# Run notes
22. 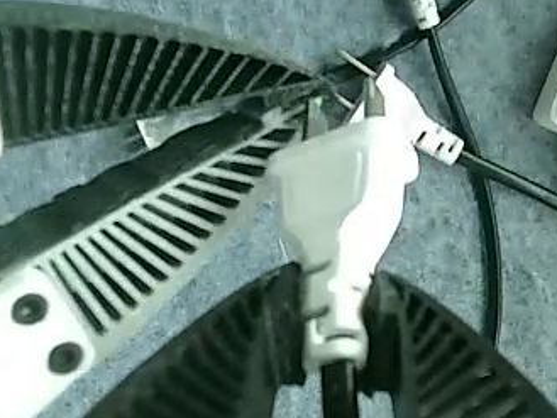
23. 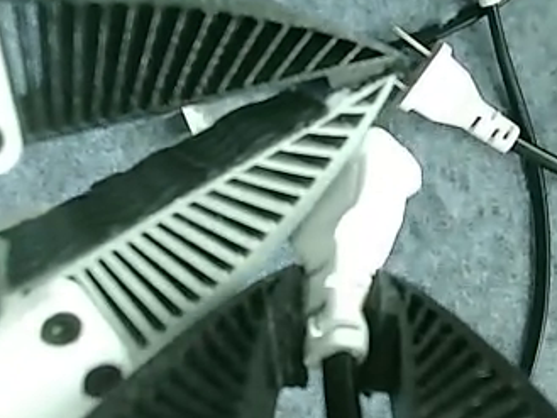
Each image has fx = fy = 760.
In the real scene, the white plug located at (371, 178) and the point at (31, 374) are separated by 5.5 cm, point to point.
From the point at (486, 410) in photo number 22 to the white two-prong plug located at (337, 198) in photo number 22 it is 3.9 cm.
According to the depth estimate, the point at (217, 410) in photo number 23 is 9.7 cm from the camera.
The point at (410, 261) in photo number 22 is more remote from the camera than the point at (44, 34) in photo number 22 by 12.9 cm.
